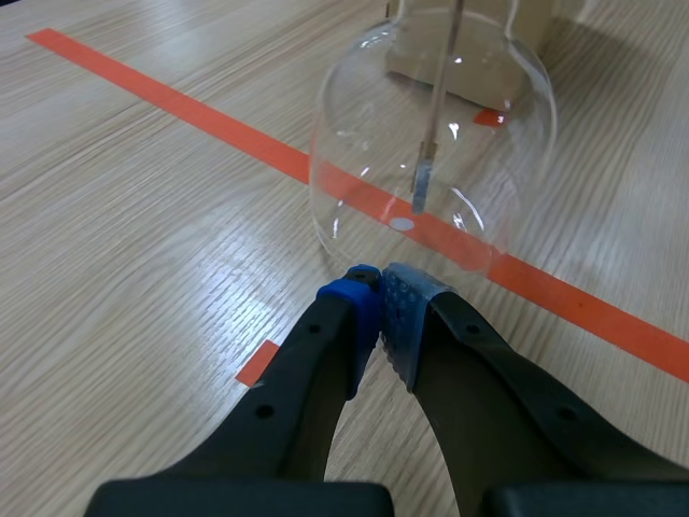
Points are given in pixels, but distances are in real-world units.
Query: need distance the point at (x=454, y=271) to the point at (x=343, y=93)
Result: 0.146 metres.
Query: camera to the point at (x=57, y=139) distance pls
Result: 0.236 metres.
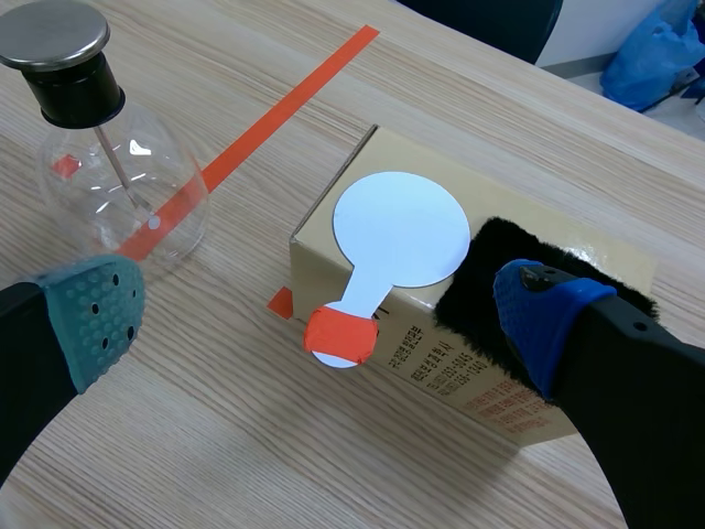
Query: need distance the point at (x=499, y=428) to the point at (x=411, y=137)
Result: 0.268 metres.
Query: camera to the point at (x=77, y=27) distance pls
Result: 0.200 metres.
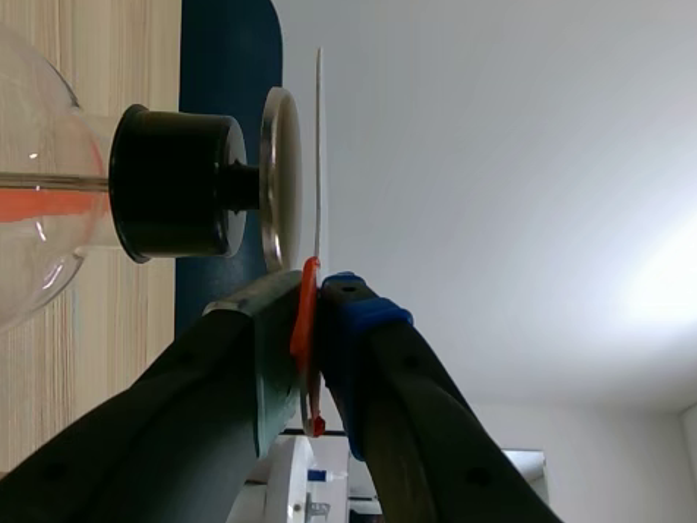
Query: need distance the point at (x=536, y=195) to the point at (x=564, y=325)
Result: 0.693 metres.
Query: camera to the point at (x=469, y=66) distance pls
Result: 1.097 metres.
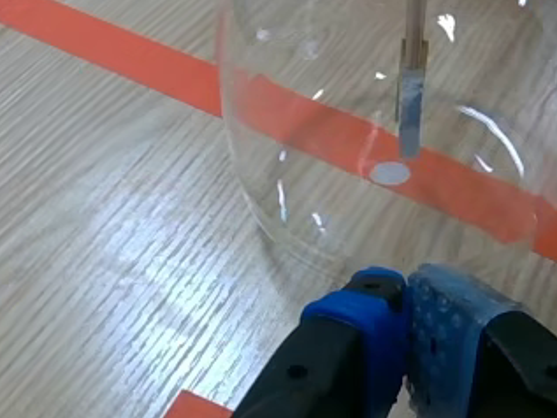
Query: need distance the point at (x=162, y=130) to the point at (x=178, y=406)
Result: 0.093 metres.
Query: camera to the point at (x=9, y=162) distance pls
Result: 0.222 metres.
